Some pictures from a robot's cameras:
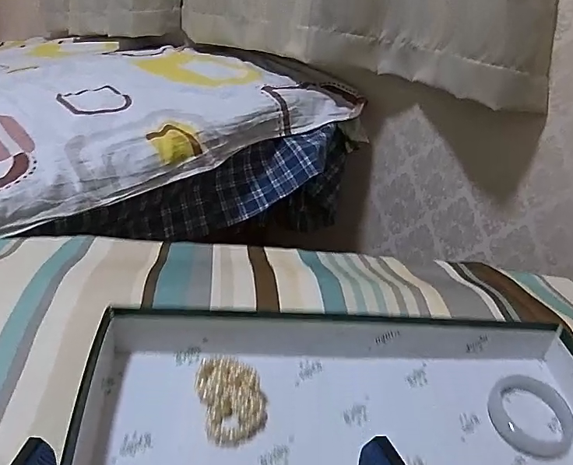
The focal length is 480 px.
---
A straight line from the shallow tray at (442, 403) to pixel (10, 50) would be 162.5 centimetres long.
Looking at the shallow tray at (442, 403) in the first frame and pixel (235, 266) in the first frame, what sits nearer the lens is the shallow tray at (442, 403) in the first frame.
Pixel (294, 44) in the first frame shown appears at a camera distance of 91.6 centimetres.
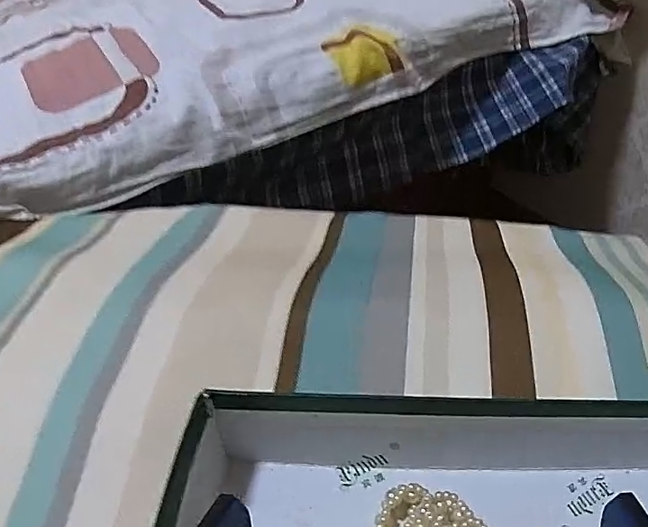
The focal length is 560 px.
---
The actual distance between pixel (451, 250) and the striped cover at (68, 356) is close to 19.1 centimetres.
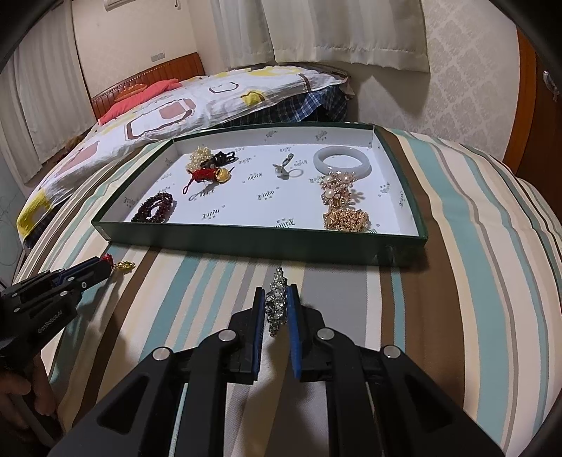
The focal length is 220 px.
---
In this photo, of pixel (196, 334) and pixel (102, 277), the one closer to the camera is pixel (196, 334).
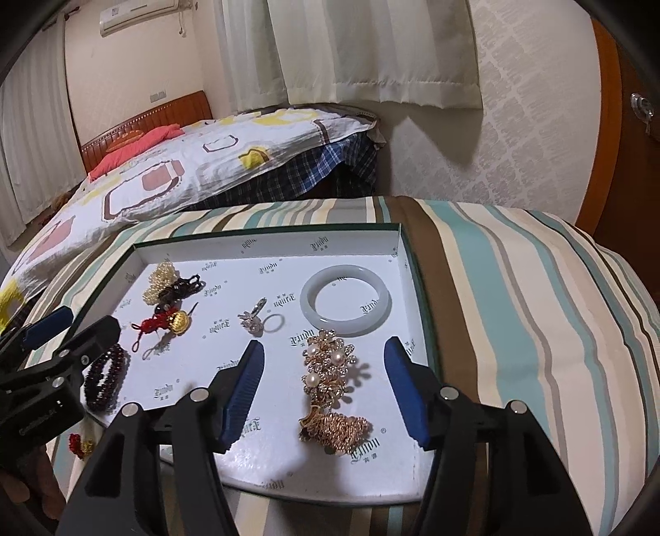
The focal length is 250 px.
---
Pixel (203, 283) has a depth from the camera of 23.7 centimetres.
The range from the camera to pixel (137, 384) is 15.5 centimetres.
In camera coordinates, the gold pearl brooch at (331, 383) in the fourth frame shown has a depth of 14.3 centimetres.
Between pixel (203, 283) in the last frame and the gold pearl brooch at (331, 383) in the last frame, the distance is 16.8 centimetres.
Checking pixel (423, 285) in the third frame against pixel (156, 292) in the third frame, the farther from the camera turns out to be pixel (156, 292) in the third frame.
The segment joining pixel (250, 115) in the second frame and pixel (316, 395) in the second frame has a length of 37.7 centimetres.
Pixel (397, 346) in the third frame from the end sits 21.2 centimetres from the camera.
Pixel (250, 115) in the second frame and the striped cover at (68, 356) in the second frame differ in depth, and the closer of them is the striped cover at (68, 356) in the second frame.
